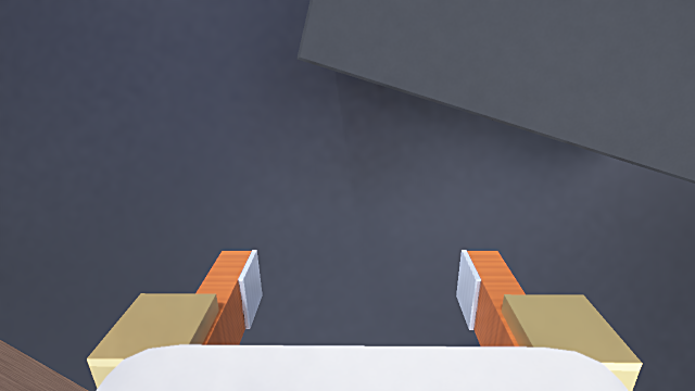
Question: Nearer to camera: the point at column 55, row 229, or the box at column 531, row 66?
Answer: the box at column 531, row 66

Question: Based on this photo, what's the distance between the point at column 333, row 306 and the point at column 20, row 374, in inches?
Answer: 63.9 in

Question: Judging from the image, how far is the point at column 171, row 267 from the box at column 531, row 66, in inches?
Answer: 8.9 in

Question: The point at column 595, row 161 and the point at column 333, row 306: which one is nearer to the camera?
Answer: the point at column 595, row 161

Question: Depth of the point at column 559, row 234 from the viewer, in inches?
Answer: 8.6 in

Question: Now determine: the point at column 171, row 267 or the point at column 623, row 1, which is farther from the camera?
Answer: the point at column 171, row 267

